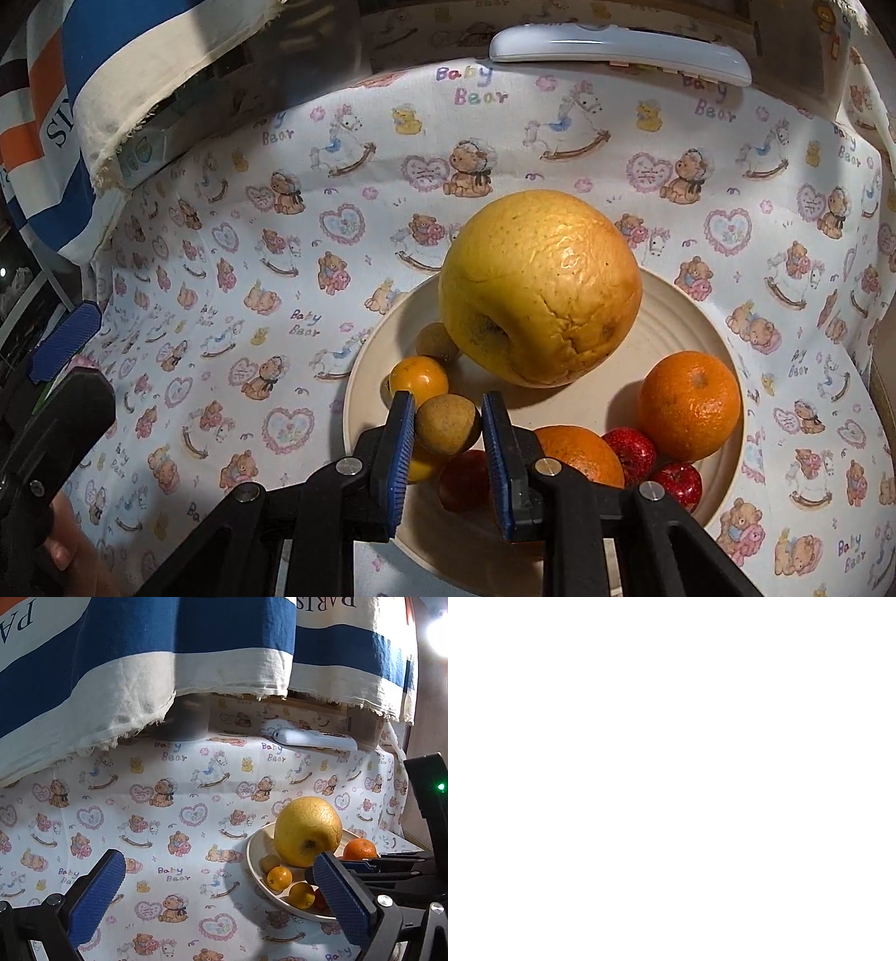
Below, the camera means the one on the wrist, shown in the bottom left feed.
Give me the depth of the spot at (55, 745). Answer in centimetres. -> About 14.5 centimetres.
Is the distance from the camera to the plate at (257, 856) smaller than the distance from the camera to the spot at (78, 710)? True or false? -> False
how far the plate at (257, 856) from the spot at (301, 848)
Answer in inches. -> Around 2.3 inches.
